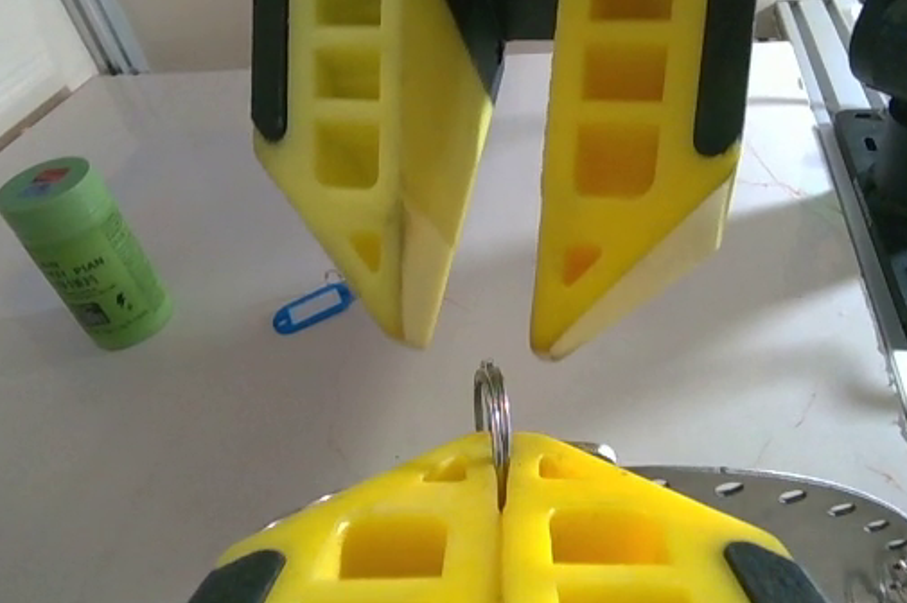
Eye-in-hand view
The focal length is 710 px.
Question: Is the blue-headed key left or right of the gripper, and by how much?
A) 0.112m to the left B) 0.112m to the right
Answer: A

Question: What's the along-axis gap between the gripper tips and the upright green cylinder?
A) 0.374m B) 0.259m
Answer: B

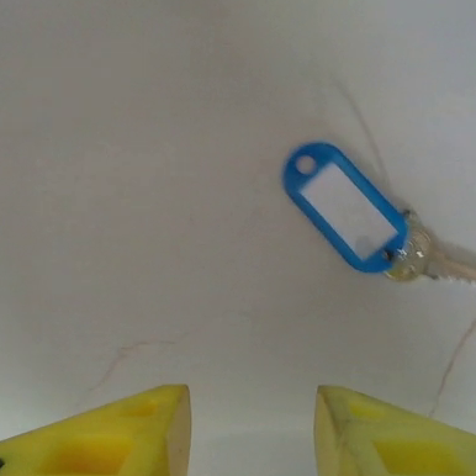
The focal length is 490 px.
Question: Is the flat blue-tagged key @ (350, 215) left or right of the gripper, and by how much?
A) 0.031m to the left B) 0.031m to the right
Answer: B

Question: What's the along-axis gap between the gripper tips and the flat blue-tagged key @ (350, 215)?
A) 0.150m B) 0.072m
Answer: B

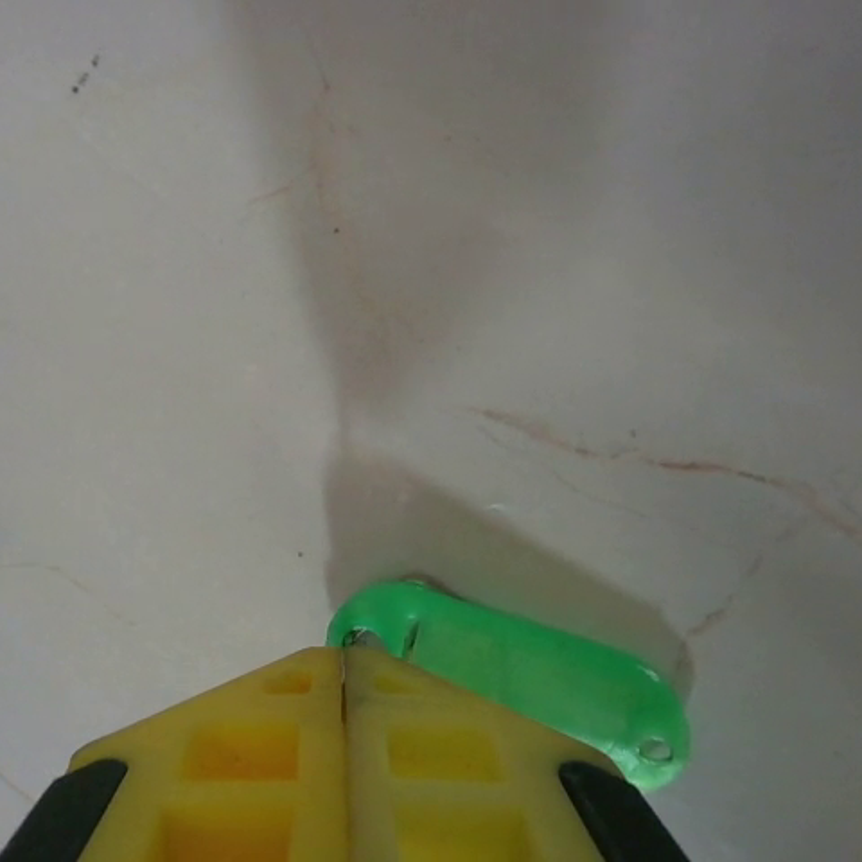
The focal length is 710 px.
Question: Is the green key left or right of the gripper, and by how much?
A) 0.024m to the left B) 0.024m to the right
Answer: B

